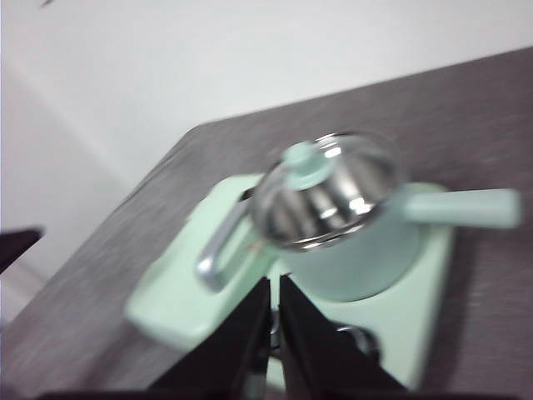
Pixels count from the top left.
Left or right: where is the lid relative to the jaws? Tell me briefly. The lid? right.
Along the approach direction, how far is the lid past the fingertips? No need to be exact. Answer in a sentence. It's 22cm.
